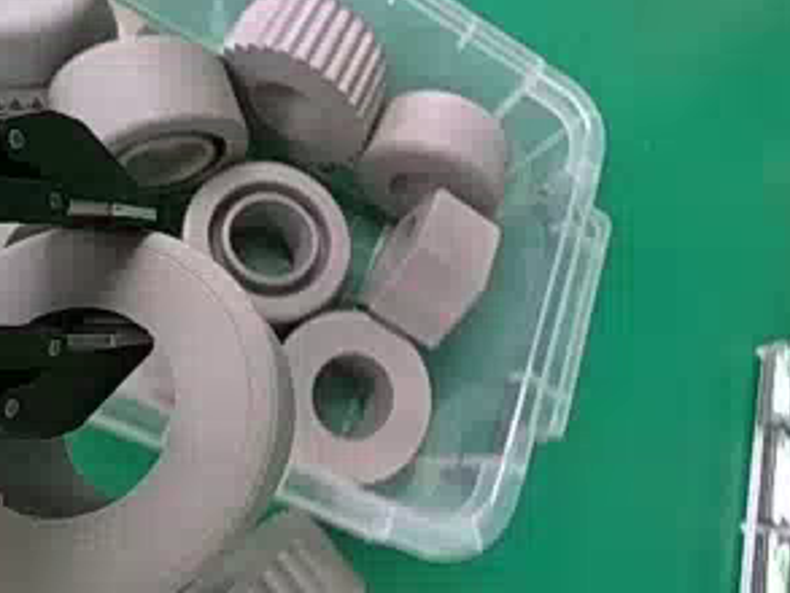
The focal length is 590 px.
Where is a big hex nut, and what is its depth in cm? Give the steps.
Position in the image: (427, 281)
Edge pixels: (393, 328), (471, 211)
Span in the image = √((471 − 393)² + (328 − 211)²) = 141 px
Actual span ≈ 8.6 cm
Distance from the camera = focal length × actual span ÷ span in the image = 590 × 8.6 ÷ 141 = 36.0 cm
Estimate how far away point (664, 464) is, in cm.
47.2
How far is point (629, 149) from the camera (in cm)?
56.6
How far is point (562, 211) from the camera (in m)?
0.330
